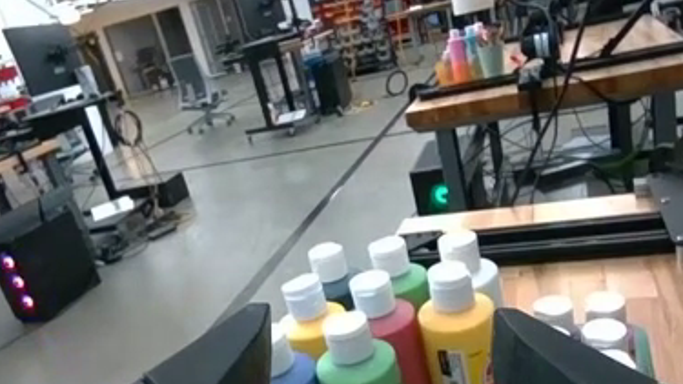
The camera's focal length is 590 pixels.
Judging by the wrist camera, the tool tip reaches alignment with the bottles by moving down.
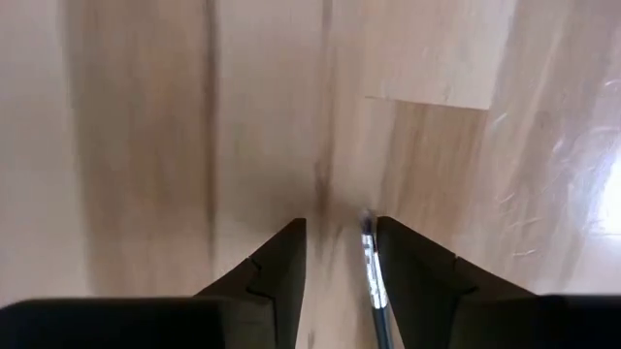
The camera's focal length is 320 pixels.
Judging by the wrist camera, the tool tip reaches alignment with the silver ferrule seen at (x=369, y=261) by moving down.
